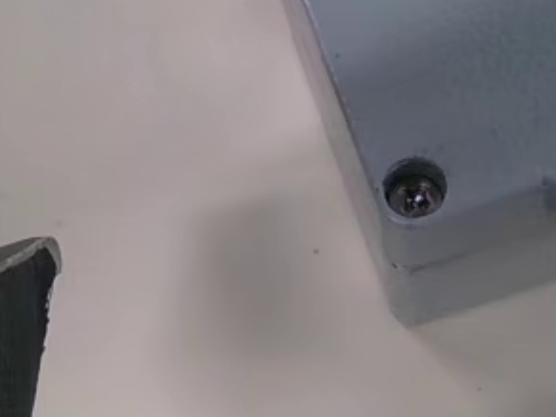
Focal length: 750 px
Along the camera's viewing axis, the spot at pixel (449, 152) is 9.4 cm out.
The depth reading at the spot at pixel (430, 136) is 9.5 cm.
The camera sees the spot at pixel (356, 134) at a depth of 9.7 cm.
